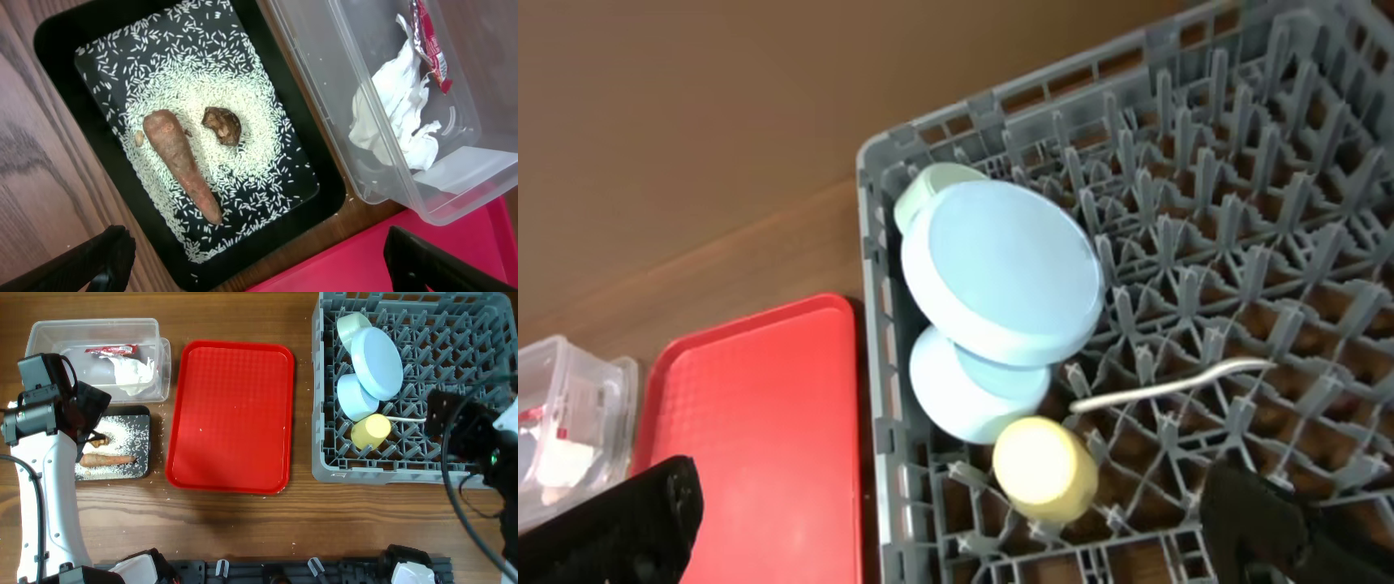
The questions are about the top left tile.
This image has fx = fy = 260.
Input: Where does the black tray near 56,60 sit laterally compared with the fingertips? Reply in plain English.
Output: Just about 17.6 cm left.
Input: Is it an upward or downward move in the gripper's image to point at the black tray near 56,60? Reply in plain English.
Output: Up from the camera's view.
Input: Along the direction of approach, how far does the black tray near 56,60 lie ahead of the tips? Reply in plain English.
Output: About 16.4 cm along the axis.
